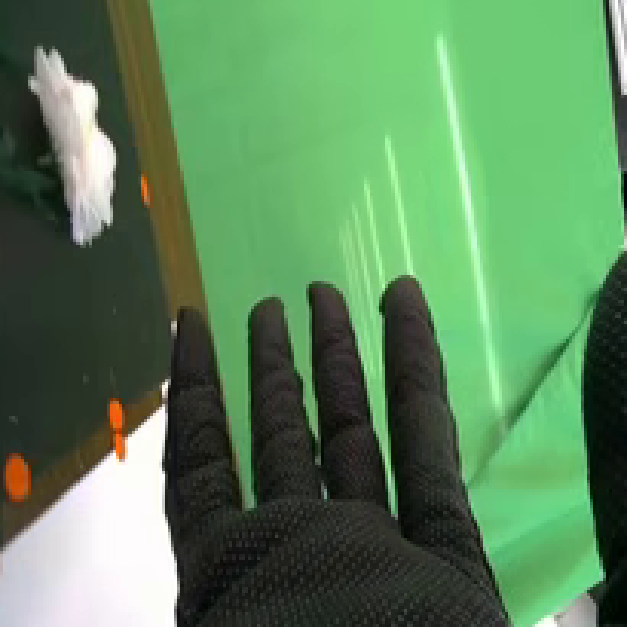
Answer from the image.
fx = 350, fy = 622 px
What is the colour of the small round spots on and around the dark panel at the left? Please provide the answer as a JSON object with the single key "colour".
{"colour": "orange"}

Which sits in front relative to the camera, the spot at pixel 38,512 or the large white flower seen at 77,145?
The spot at pixel 38,512, it seems.

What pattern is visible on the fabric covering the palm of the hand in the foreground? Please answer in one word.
Dotted

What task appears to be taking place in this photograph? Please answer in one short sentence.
A gloved hand appears to be reaching out over a work surface, although the exact task is unclear.

